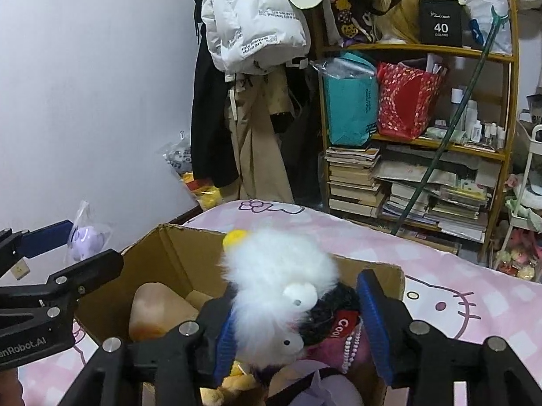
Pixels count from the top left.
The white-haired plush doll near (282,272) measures 4 centimeters across.
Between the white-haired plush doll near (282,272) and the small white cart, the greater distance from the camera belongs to the small white cart.
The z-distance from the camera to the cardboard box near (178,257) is 28 centimeters.
